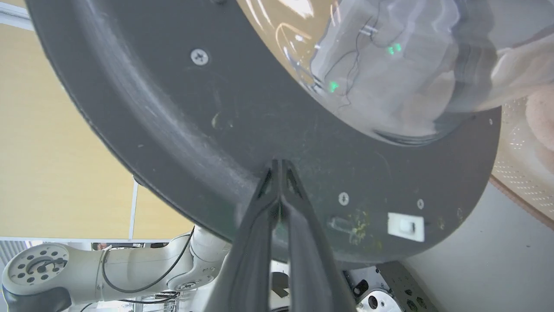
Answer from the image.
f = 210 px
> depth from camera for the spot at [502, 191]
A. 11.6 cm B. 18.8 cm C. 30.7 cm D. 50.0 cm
C
